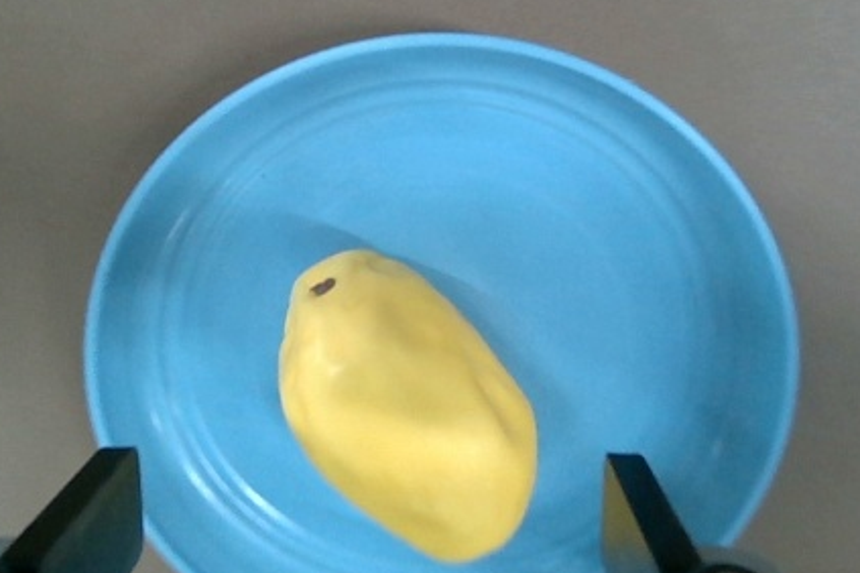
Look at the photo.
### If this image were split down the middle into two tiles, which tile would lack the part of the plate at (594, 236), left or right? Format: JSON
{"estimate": "left"}

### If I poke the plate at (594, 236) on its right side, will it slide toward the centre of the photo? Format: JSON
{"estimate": "yes"}

